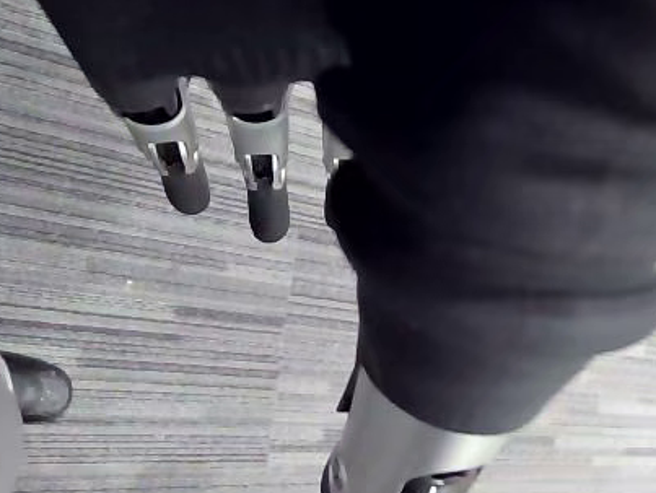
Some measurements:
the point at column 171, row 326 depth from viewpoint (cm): 61.0
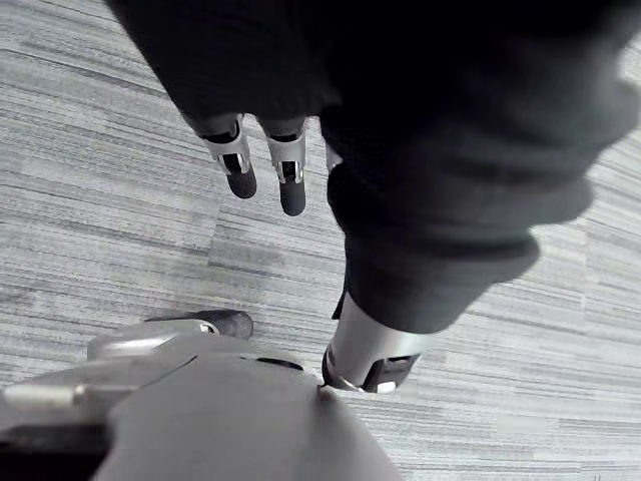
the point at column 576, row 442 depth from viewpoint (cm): 70.7
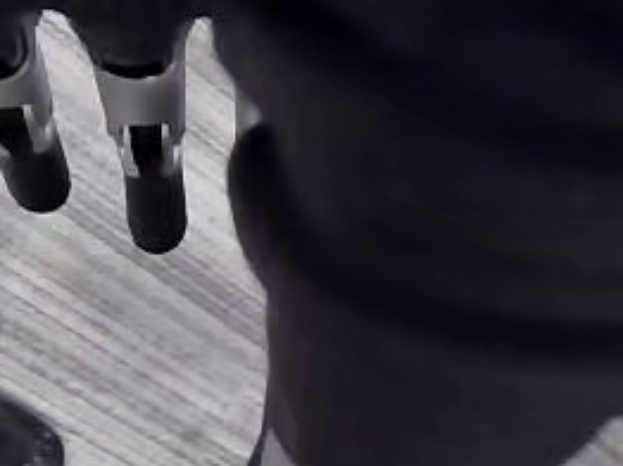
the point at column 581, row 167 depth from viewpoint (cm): 5.9
